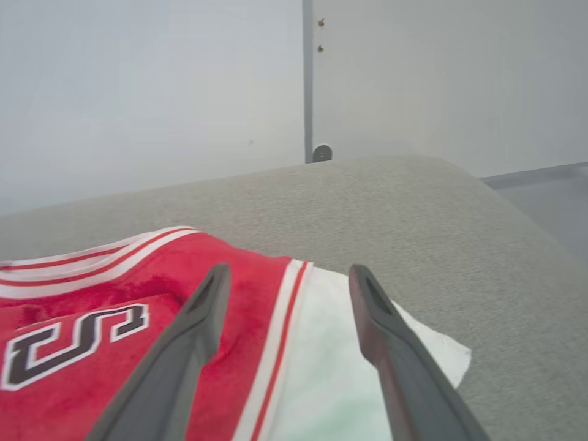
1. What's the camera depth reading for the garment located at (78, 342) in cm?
The garment located at (78, 342) lies at roughly 15.5 cm from the camera.
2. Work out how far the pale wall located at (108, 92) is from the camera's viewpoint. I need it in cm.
Along the camera's viewing axis, the pale wall located at (108, 92) is 43.7 cm out.
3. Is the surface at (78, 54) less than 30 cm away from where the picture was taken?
nope
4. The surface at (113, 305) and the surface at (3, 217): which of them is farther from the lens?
Comparing how far the surface at (113, 305) and the surface at (3, 217) are from the camera, the farther is the surface at (3, 217).
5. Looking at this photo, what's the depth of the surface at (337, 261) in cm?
From where the picture was taken, the surface at (337, 261) is about 25.2 cm away.
